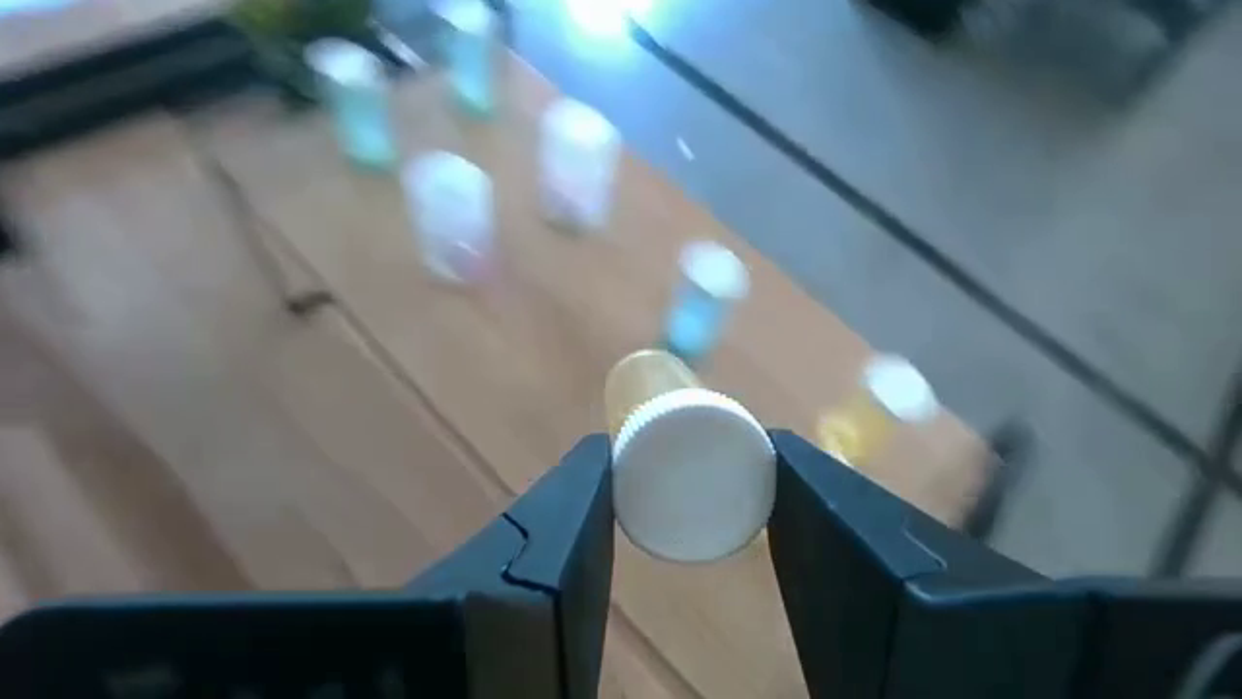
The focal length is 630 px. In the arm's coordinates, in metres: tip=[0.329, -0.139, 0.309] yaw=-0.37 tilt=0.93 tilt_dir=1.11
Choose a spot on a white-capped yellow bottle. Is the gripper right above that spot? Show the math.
White-capped yellow bottle: at (684, 463)
Spot straight below the gripper: (695, 456)
Error right in the picture ≈ -0.005 m
Error up in the picture ≈ -0.006 m
Picture right, in the arm's axes = (cos(yaw), sin(yaw)) = (cos(-0.37), sin(-0.37)) = (0.932, -0.362)
Picture up, in the arm's axes = (-sin(yaw), cos(yaw)) = (0.362, 0.932)
Move = error right * picture right + error up * picture up = -0.005 * (0.932, -0.362) + (-0.006) * (0.362, 0.932) = (-0.007, -0.004) m
Target = tip + move = (0.329, -0.139) + (-0.007, -0.004) = (0.322, -0.143) m
Length of the move = sqrt((-0.007)^2 + (-0.004)^2) = 0.008 m
Lined up (within 0.02 m)? 0.008 < 0.02, so yes
